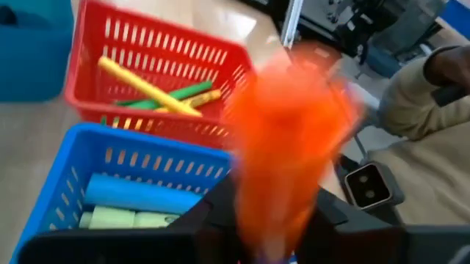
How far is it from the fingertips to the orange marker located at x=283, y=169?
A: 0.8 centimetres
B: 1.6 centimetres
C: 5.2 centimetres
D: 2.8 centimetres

C: 5.2 centimetres

